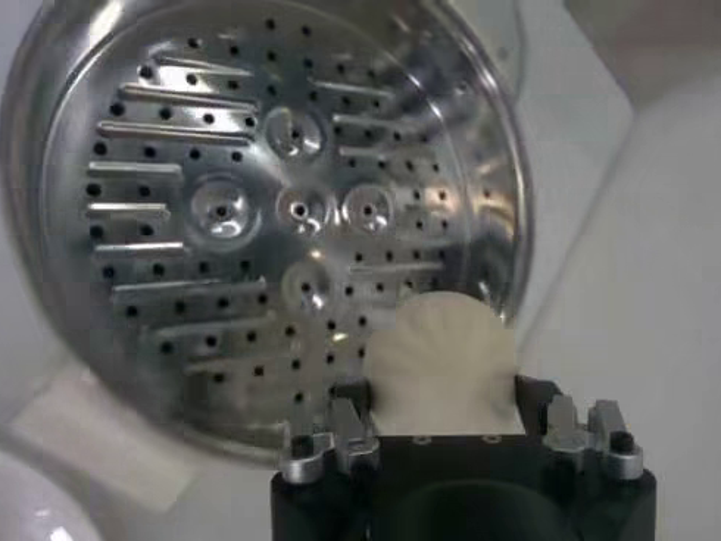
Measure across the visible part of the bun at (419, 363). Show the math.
True span ~ 7.1 cm
Edge pixels: (364, 363), (515, 363)
Span in pixels = 515 - 364 = 151 px
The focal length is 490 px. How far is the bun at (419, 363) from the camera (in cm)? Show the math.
Distance = focal length * true span / span in pixels = 490 * 7.1 / 151 = 23.0 cm
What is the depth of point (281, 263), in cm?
32.7
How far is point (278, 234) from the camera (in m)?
0.325
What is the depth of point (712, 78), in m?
0.706
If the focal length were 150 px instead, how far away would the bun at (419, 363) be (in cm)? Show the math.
Distance = focal length * true span / span in pixels = 150 * 7.1 / 151 = 7.1 cm
